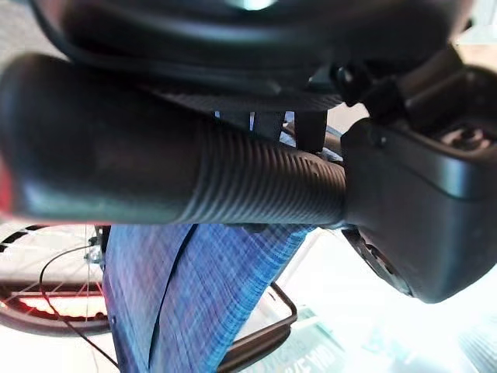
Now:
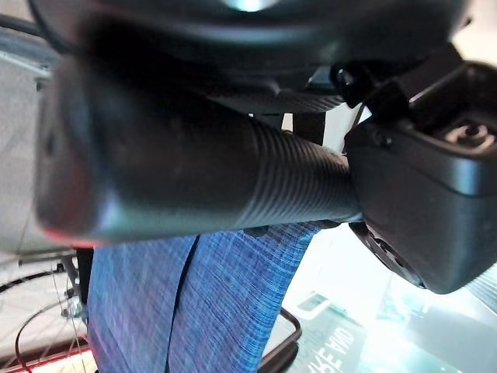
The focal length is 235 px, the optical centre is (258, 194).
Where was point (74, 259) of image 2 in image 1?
hidden
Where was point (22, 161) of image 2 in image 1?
hidden
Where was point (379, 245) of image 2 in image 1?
[370, 251]
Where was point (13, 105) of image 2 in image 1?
hidden
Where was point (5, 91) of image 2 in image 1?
hidden
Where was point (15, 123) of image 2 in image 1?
hidden
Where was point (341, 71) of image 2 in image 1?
on the gripper
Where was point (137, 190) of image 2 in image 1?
on the gripper
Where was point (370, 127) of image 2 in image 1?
on the gripper
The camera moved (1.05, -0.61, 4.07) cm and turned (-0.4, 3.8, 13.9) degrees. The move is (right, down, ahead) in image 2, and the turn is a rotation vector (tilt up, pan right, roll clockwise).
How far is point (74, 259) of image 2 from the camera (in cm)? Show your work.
Same point in image 1: hidden, so can't triangulate
Depth ≈ 69.0 cm
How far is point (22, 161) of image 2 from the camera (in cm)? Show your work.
Same point in image 1: hidden, so can't triangulate
Depth ≈ 58.0 cm
